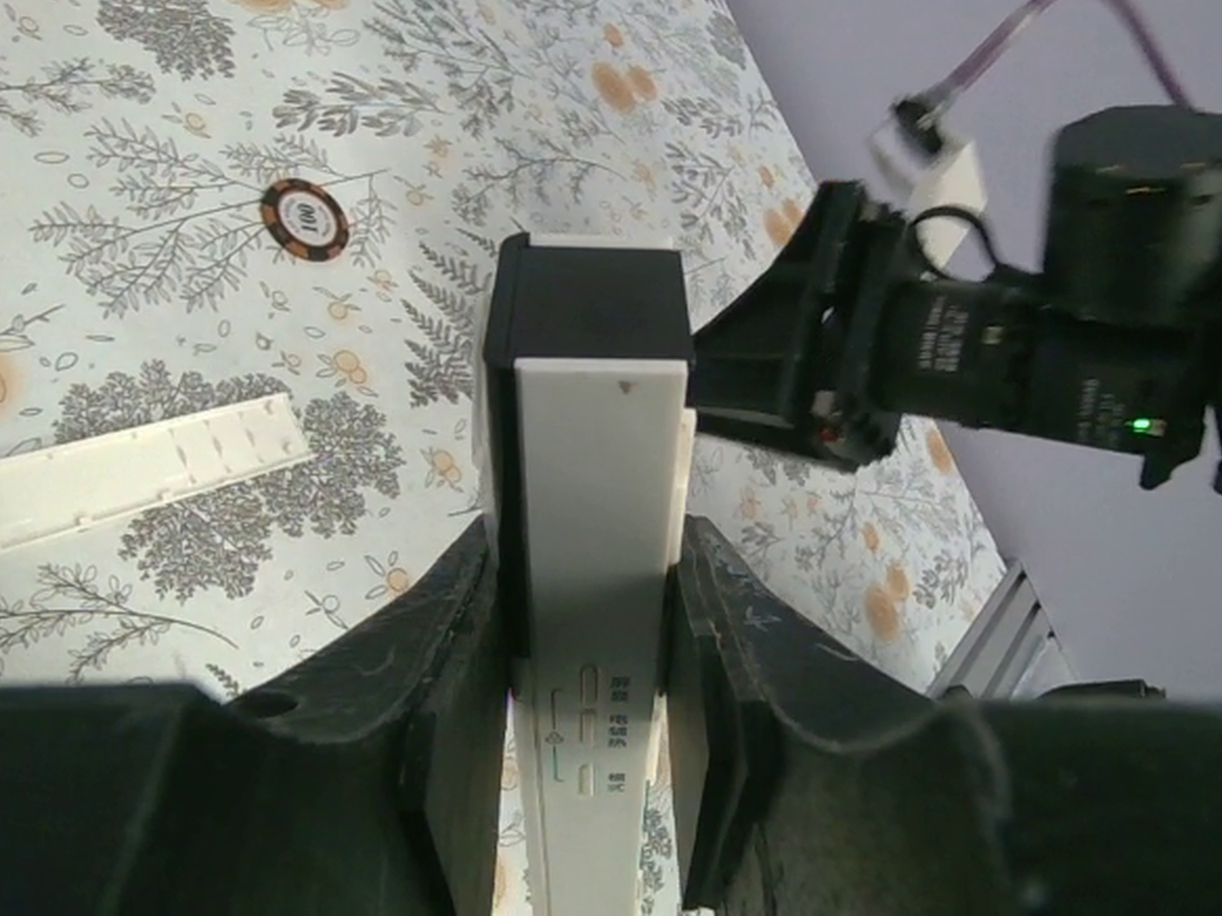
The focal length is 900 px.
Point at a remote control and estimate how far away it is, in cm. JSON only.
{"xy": [598, 476], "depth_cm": 10.3}
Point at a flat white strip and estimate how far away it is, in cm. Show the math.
Pixel: (57, 497)
Edge pixels: (49, 446), (69, 530)
Span in the image = sqrt((69 - 49)^2 + (530 - 446)^2) = 86 px
Physical span ≈ 2.8 cm
Distance from the camera = focal length * physical span / span in the image = 900 * 2.8 / 86 = 29.3 cm
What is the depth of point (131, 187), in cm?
34.5
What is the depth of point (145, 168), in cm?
35.3
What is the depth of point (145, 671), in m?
0.289
